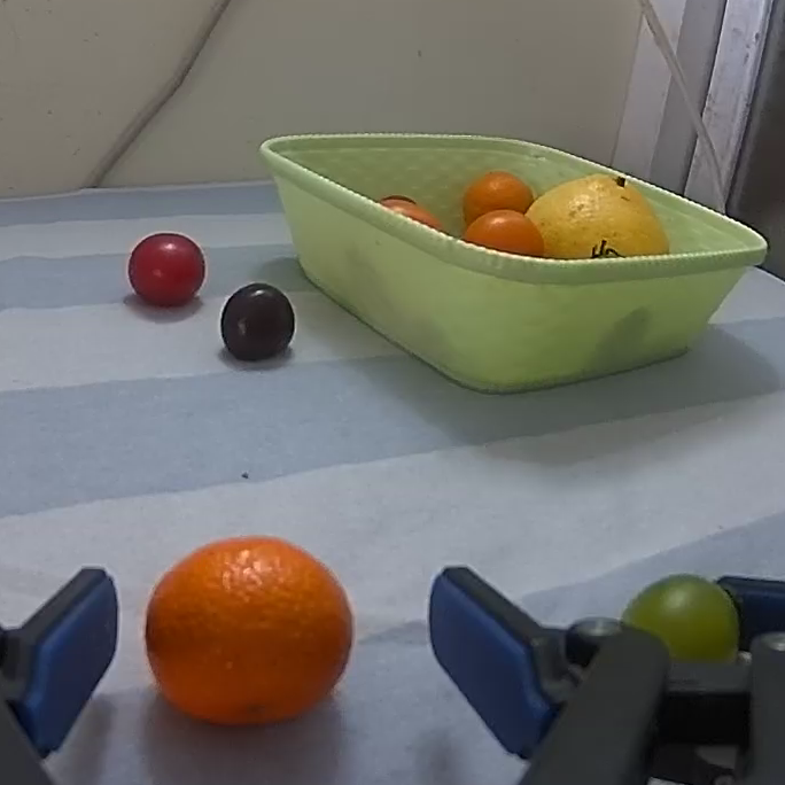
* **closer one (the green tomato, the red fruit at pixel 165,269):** green tomato
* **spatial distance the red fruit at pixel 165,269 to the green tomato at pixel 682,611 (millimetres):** 213
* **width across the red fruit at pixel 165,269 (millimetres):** 28
